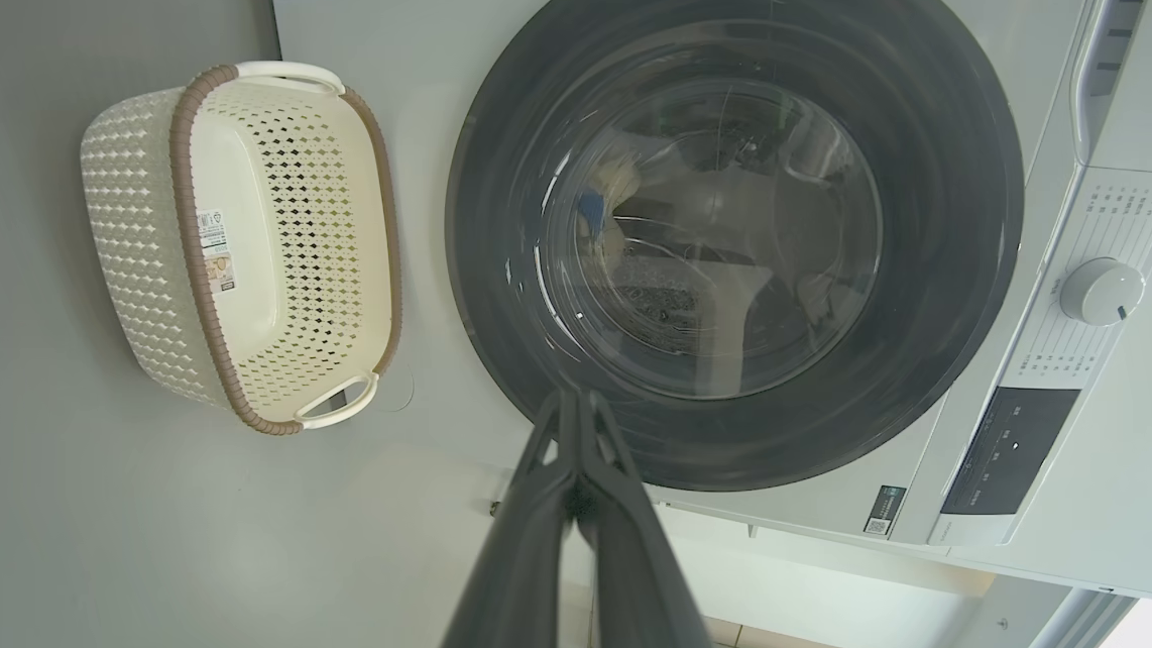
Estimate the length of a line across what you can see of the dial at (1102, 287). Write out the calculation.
Physical span ≈ 5.3 cm
Edges: (1085, 323), (1116, 260)
Apparent span = √((1116 - 1085)² + (323 - 260)²) = 70 px
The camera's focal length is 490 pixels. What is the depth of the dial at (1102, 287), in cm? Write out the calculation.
Depth = focal length · physical span / apparent span = 490 · 5.3 / 70 = 37.1 cm
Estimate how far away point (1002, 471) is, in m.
0.463
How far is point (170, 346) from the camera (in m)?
0.336
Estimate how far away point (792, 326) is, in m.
0.472
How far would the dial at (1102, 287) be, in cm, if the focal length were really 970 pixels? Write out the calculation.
Depth = focal length · physical span / apparent span = 970 · 5.3 / 70 = 73.4 cm
